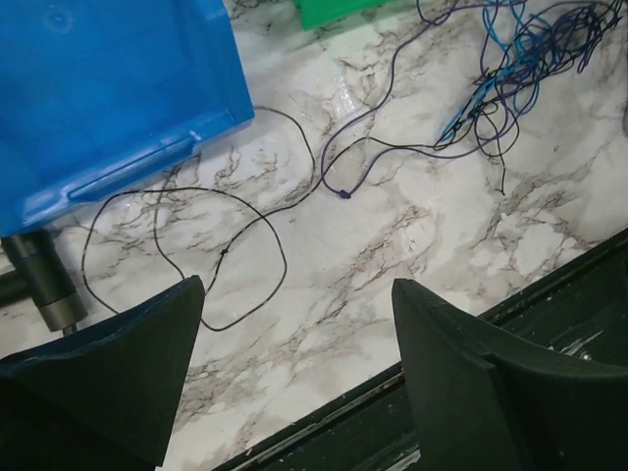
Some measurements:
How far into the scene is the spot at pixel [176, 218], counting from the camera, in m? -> 0.274
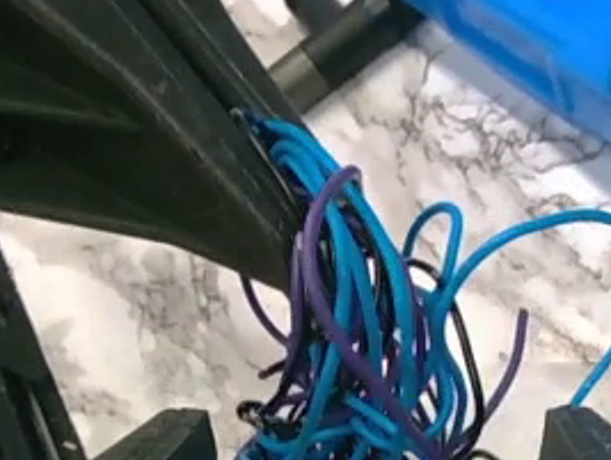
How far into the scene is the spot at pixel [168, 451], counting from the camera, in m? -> 0.119
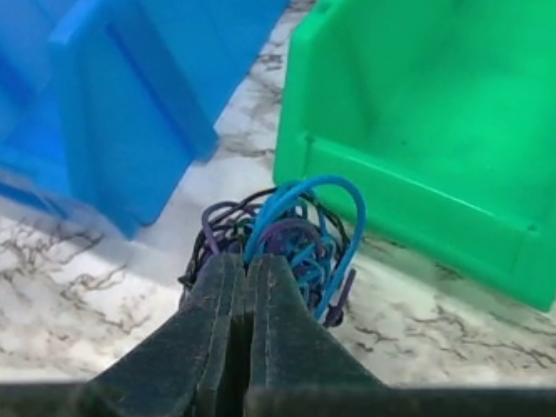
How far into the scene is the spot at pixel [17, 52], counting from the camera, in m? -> 0.376
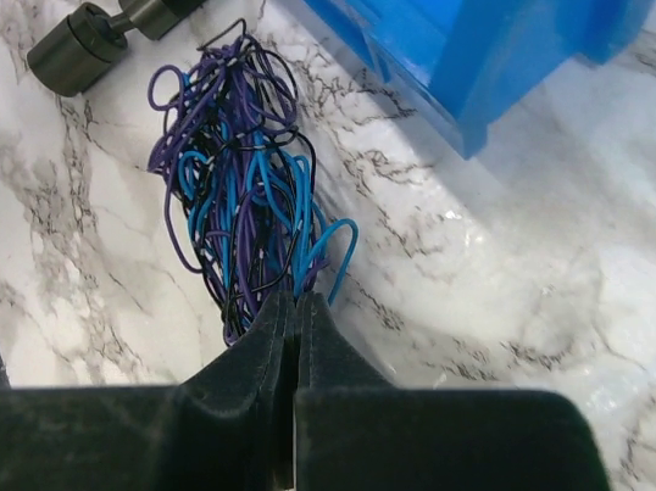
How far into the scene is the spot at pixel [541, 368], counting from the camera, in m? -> 0.155
